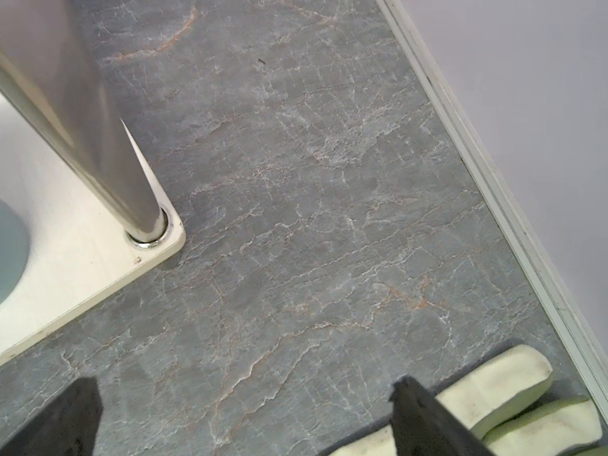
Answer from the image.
[INFO] depth reading for the chrome leg near (26,68): 80mm
[INFO] the chrome leg near (26,68) to the spot at (296,154) straight line: 264mm
[INFO] depth to the cream glove near (546,435): 286mm
[INFO] the spot at (394,302) observed depth: 305mm
